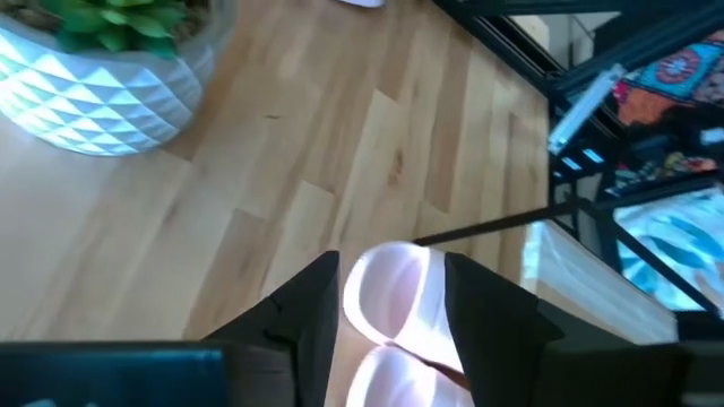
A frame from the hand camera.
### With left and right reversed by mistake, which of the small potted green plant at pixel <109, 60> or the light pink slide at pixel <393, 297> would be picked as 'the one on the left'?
the light pink slide

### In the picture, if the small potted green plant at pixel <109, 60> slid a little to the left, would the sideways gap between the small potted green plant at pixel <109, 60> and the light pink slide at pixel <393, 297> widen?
yes

